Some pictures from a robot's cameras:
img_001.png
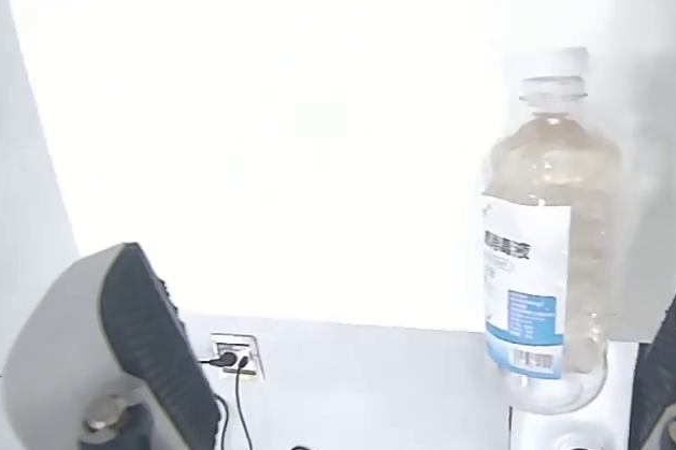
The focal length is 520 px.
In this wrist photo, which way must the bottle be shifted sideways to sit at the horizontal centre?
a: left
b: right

a

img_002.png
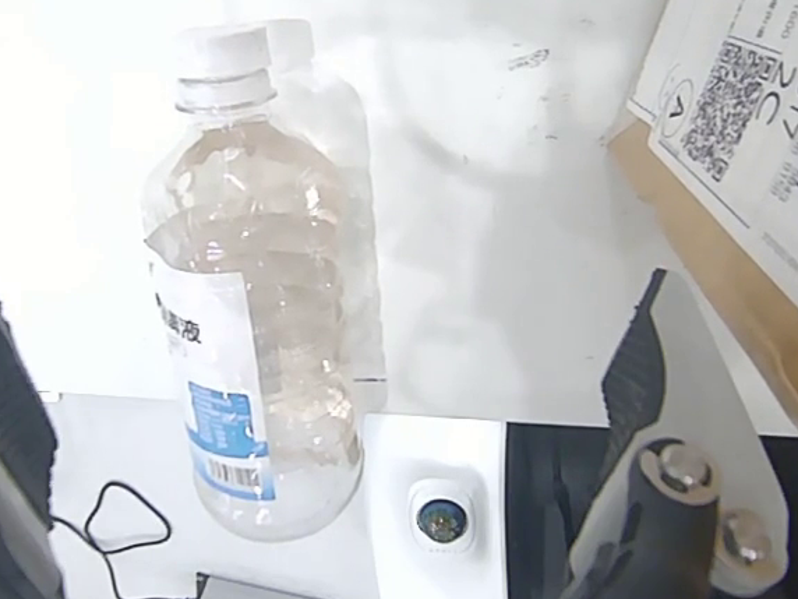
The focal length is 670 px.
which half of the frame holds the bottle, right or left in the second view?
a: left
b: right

a

